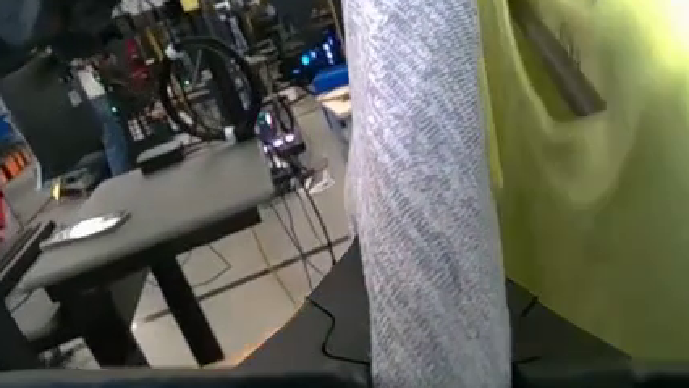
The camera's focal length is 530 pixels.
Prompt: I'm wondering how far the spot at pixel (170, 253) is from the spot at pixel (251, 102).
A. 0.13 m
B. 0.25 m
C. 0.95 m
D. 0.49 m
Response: D. 0.49 m

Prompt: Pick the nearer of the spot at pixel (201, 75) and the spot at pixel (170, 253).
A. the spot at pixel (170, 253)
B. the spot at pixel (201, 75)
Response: A. the spot at pixel (170, 253)

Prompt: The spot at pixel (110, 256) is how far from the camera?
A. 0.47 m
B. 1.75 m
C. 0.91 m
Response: C. 0.91 m

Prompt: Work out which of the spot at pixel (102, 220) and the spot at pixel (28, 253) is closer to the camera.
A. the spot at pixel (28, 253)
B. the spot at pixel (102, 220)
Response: B. the spot at pixel (102, 220)

